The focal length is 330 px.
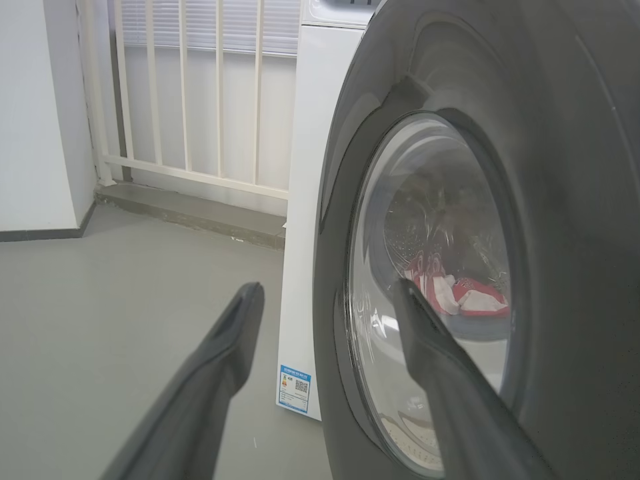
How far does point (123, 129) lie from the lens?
158.9 centimetres

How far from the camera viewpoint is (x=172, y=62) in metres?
1.427

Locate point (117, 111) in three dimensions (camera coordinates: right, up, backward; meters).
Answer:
(-0.941, 0.600, -1.569)

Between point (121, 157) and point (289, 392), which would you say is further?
point (121, 157)

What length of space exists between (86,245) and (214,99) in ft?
2.628

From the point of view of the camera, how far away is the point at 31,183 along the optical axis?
4.234 ft

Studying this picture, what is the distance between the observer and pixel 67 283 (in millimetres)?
1091

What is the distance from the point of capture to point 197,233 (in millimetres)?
1544

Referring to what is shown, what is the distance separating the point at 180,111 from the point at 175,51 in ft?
0.775

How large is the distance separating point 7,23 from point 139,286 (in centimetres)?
99.9

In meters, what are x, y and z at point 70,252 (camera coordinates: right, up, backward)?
(-0.965, -0.049, -1.286)

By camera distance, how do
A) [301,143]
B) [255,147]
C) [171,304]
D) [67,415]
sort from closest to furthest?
[301,143] → [67,415] → [171,304] → [255,147]

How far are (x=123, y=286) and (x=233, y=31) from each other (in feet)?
3.405

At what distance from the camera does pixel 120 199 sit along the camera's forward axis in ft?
5.324

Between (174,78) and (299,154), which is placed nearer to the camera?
(299,154)

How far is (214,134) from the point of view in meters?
1.482

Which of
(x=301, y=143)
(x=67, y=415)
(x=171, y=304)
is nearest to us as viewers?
(x=301, y=143)

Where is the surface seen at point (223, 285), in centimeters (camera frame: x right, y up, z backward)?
(-33.4, -16.0, -114.9)

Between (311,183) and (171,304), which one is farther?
(171,304)

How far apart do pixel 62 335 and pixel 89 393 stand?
0.255 m

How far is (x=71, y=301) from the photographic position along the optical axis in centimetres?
100.0

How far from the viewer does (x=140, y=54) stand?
1.459m

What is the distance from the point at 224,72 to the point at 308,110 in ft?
3.670
